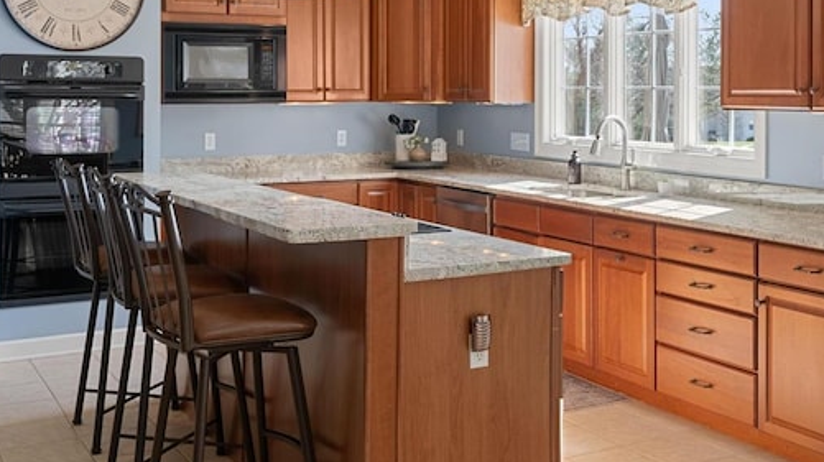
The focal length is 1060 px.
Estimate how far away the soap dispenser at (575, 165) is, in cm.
569.9
